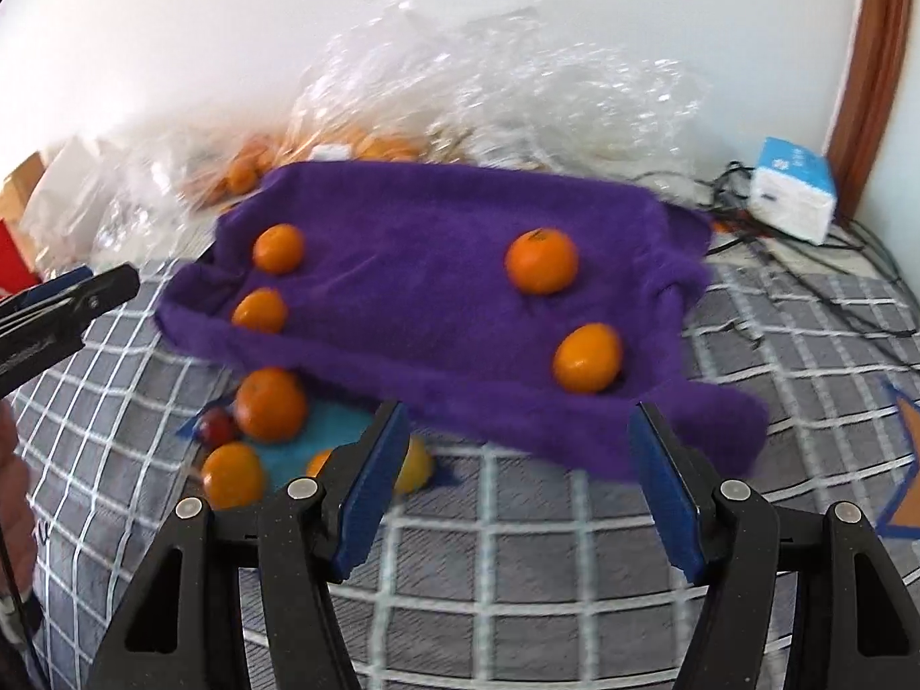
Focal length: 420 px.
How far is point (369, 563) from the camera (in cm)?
14.6
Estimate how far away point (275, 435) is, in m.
0.175
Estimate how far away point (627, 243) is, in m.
0.299
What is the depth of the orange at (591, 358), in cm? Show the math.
Physical size ≈ 3.4 cm
Edges: (553, 358), (622, 358)
Size in the image = 622 - 553 = 69 px
Distance from the camera = focal length * physical size / size in the image = 420 * 3.4 / 69 = 20.7 cm
